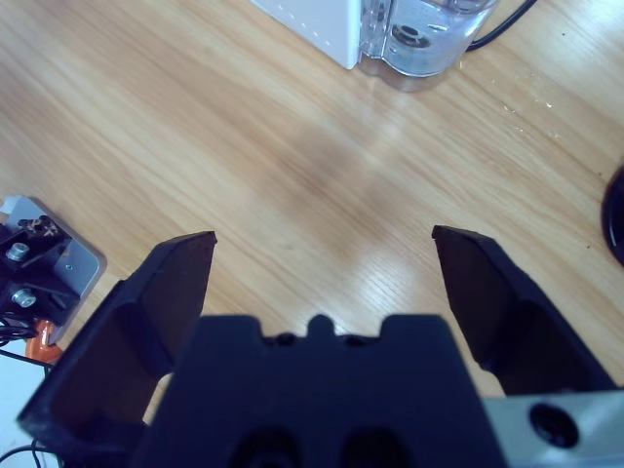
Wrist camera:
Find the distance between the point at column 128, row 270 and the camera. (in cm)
27.5 cm, roughly.
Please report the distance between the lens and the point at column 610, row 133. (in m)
0.229 m.
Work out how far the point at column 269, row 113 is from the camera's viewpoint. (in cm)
That's 25.5 cm.
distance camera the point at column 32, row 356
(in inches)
Its depth is about 10.4 in.
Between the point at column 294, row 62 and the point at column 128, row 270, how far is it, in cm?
Straight line: 24.4 cm.
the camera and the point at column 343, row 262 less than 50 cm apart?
yes
